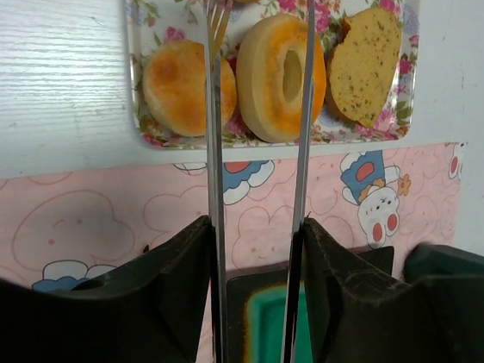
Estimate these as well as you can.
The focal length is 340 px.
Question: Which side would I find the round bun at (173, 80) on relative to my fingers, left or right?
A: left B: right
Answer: A

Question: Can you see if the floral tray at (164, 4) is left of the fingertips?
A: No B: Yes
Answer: B

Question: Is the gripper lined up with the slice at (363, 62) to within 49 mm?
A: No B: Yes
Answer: A

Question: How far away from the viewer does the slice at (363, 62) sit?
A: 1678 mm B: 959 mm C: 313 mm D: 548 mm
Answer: C

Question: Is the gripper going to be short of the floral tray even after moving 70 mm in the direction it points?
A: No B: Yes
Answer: B

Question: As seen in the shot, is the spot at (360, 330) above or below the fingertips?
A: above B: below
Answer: B

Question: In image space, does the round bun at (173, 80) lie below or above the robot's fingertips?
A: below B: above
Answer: B

